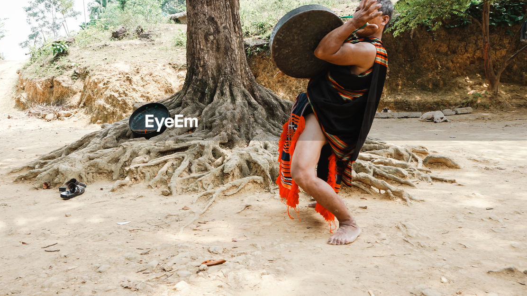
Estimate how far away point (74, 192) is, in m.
3.625
